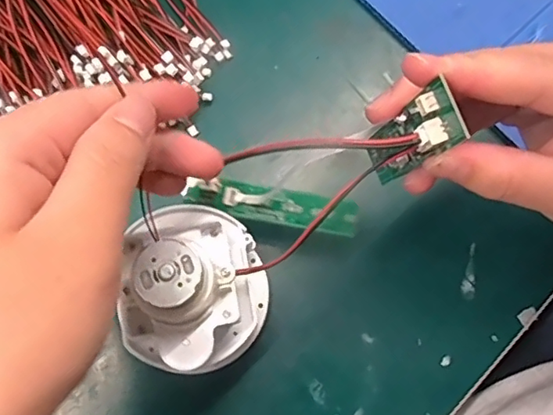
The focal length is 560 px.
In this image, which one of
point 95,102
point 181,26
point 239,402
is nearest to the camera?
point 95,102

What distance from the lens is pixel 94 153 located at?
0.15 meters

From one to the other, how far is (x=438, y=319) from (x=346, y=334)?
0.05m

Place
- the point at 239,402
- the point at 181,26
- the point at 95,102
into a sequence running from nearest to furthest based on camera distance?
1. the point at 95,102
2. the point at 239,402
3. the point at 181,26

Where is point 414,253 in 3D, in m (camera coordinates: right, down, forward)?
(0.073, 0.024, 0.294)

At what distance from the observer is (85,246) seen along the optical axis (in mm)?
144

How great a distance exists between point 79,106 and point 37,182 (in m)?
0.03

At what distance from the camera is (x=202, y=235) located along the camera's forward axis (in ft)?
0.76

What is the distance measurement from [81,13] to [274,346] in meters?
0.20

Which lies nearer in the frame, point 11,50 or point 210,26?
point 11,50

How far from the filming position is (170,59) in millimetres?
292

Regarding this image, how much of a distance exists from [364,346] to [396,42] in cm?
17.1

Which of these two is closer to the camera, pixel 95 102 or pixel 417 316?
pixel 95 102

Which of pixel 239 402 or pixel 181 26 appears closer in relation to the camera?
pixel 239 402

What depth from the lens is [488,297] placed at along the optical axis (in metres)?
0.28

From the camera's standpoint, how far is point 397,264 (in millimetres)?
291

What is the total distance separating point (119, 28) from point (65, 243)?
183 mm

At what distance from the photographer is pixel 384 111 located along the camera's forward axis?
20.5cm

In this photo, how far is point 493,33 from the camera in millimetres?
318

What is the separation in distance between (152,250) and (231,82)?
5.50 inches

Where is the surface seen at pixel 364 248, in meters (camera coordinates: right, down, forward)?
(0.046, 0.022, 0.295)

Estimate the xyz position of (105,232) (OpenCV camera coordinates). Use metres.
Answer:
(-0.046, 0.007, 0.149)

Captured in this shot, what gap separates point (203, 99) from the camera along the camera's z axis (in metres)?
0.30
